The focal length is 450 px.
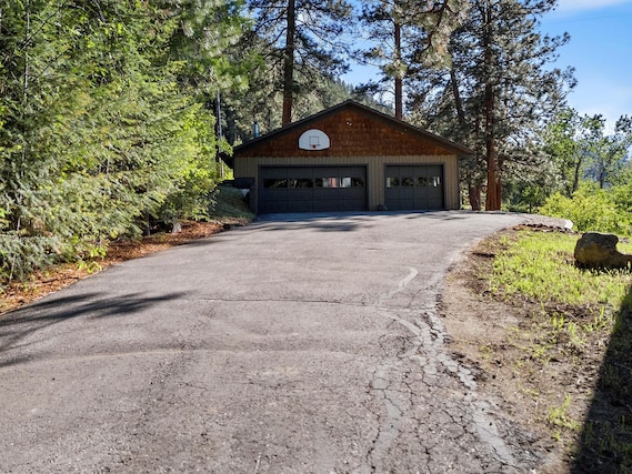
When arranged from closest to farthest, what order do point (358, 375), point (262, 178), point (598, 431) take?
1. point (598, 431)
2. point (358, 375)
3. point (262, 178)

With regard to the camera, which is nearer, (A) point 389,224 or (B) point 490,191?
(A) point 389,224

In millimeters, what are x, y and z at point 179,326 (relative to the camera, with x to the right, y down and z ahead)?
(-1245, 821, 4144)

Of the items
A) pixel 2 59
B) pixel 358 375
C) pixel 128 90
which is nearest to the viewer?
pixel 358 375

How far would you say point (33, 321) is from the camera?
4.60m

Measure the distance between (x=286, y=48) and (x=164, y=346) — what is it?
22093 mm

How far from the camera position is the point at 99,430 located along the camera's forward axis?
250 centimetres

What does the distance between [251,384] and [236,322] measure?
131 cm

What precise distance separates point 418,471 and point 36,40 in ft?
18.6

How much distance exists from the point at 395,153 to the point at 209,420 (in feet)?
60.8

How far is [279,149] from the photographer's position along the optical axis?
19.4 meters

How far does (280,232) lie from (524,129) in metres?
18.7

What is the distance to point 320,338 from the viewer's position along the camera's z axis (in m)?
3.74

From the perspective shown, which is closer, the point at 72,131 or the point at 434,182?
the point at 72,131

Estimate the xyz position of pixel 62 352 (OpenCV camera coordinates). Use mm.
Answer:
(-2058, 940, 3716)

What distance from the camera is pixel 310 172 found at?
1957cm

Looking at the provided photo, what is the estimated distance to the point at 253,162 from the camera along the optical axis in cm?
1929

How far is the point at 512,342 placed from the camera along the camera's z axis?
3.58m

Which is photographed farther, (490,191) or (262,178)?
(490,191)

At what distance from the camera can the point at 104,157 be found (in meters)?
6.58

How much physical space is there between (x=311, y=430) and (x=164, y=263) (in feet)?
18.1

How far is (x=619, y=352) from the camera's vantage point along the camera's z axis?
3293 mm

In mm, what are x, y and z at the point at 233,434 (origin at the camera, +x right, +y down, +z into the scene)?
(-433, 1044, 2390)
